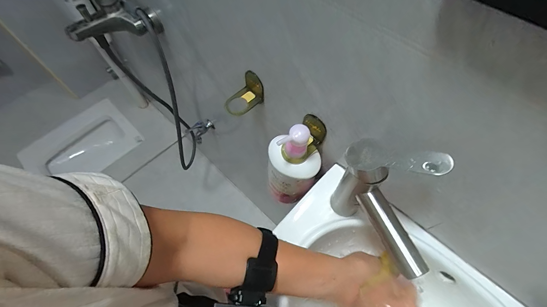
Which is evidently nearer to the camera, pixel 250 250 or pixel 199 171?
pixel 250 250

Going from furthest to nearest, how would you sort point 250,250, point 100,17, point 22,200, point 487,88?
point 100,17
point 250,250
point 487,88
point 22,200

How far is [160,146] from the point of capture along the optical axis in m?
1.526

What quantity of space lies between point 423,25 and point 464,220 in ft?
0.825

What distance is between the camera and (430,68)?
0.222 metres

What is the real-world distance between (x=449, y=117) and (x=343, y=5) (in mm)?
148

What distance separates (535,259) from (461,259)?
0.092 m

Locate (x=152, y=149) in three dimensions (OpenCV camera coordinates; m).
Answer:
(-0.730, -0.022, 1.533)

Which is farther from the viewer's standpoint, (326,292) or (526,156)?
(326,292)

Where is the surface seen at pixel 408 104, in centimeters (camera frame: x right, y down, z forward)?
(14.1, -5.1, 26.5)

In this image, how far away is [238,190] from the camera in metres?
1.424

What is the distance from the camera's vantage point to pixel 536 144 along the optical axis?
0.202m

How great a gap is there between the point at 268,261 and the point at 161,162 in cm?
138.8

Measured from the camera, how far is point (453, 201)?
31.0 centimetres

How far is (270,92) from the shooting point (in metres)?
0.487

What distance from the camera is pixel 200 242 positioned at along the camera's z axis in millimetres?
264

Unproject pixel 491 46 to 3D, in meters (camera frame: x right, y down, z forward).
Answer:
(0.157, -0.077, 0.183)

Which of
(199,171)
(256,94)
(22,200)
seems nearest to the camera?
(22,200)

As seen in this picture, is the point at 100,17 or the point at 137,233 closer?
the point at 137,233

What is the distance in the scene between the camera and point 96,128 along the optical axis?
169.4 cm

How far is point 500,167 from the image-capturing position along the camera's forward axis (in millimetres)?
236

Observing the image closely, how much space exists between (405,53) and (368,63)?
4.6 centimetres
